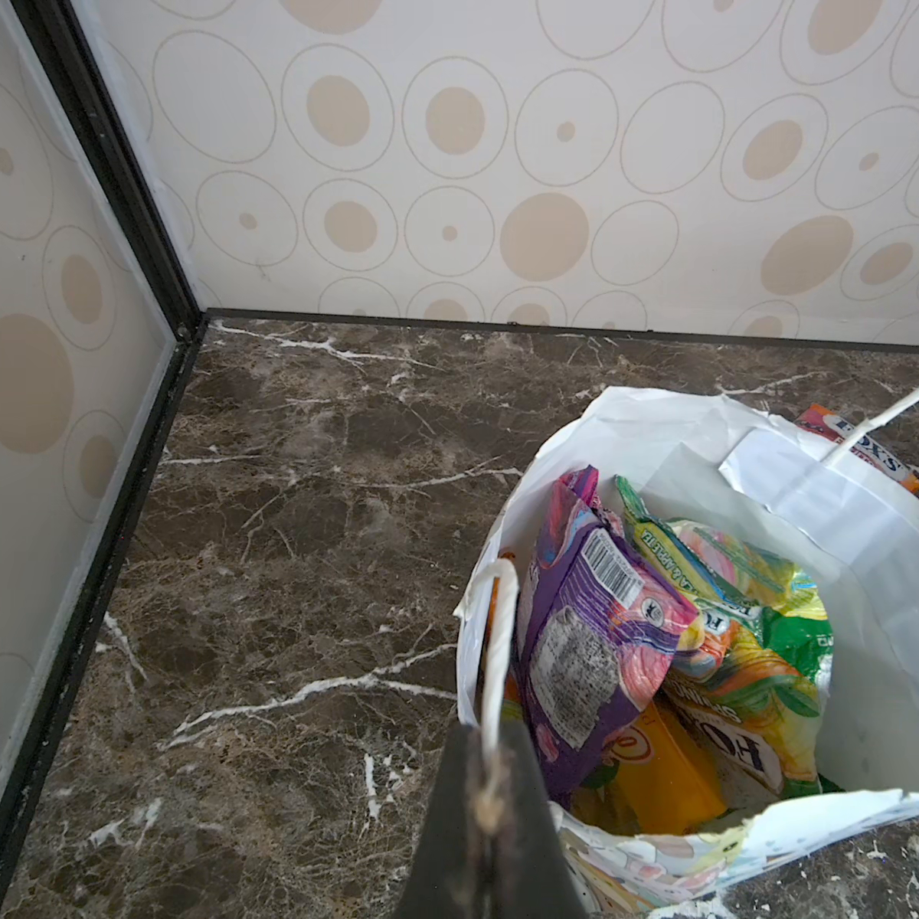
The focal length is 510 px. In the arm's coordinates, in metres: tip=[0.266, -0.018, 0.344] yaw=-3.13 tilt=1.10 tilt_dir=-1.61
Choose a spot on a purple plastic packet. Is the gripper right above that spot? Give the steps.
Purple plastic packet: pixel (606, 617)
Going straight down, the gripper lands at: (440, 837)
Gap right in the picture ≈ 0.068 m
Gap up in the picture ≈ 0.069 m
Picture right, in the arm's axes = (cos(yaw), sin(yaw)) = (cos(-3.13), sin(-3.13)) = (-1.000, -0.012)
Picture up, in the arm's axes = (-sin(yaw), cos(yaw)) = (0.012, -1.000)
Move = gap right × picture right + gap up × picture up = 0.068 × (-1.000, -0.012) + 0.069 × (0.012, -1.000) = (-0.067, -0.070) m
Goal = tip + move = (0.266, -0.018) + (-0.067, -0.070) = (0.199, -0.088) m
Distance to move = √((-0.067)² + (-0.070)²) = 0.097 m
Lined up (within 0.02 m)? 0.097 ≥ 0.02, so no
